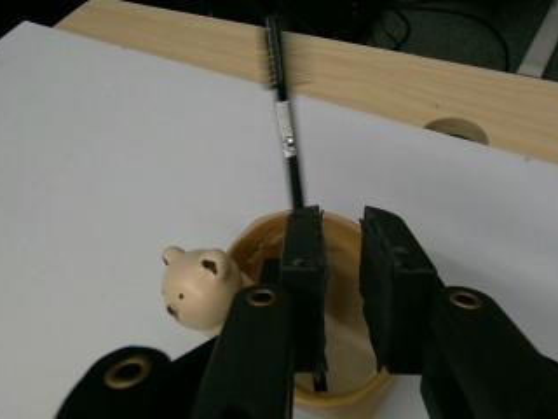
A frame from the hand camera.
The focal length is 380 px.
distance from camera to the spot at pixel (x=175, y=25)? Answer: 46.0 centimeters
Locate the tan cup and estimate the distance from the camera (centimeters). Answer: (x=257, y=241), 15.3 centimeters
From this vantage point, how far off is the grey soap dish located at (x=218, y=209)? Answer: not in view
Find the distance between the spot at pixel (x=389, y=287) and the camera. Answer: 7.4 centimeters
